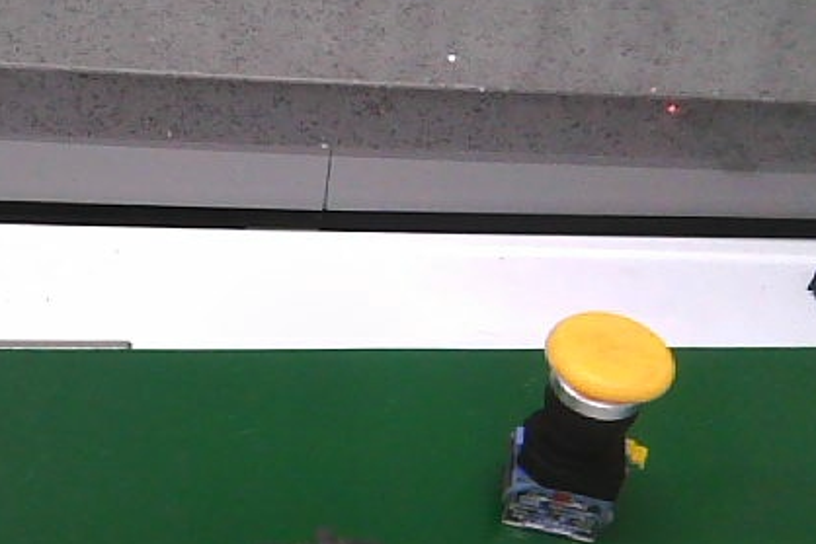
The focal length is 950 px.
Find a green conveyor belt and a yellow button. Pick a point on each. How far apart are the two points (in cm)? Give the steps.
Green conveyor belt: at (86, 498), depth ≈ 32.8 cm
Yellow button: at (604, 353), depth ≈ 29.0 cm
Difference across the image ≈ 17.2 cm
Depth difference = 32.8 − 29.0 = 3.8 cm
Total distance = √(difference across the image² + depth difference²) = √(17.2² + 3.8²) = 17.6 cm
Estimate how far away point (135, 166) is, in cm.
53.9
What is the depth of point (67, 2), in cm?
53.7
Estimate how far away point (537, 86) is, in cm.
51.4
